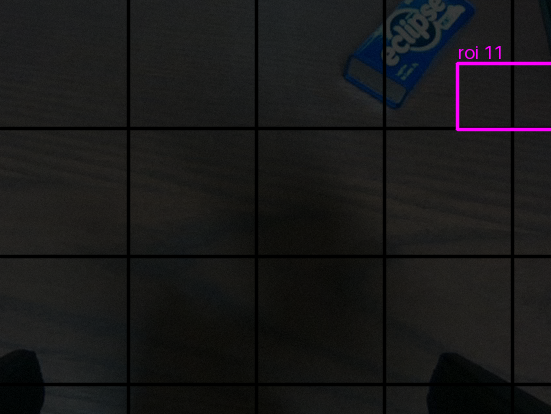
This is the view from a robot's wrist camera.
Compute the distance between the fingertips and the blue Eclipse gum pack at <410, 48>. Roughly 21.2 cm.
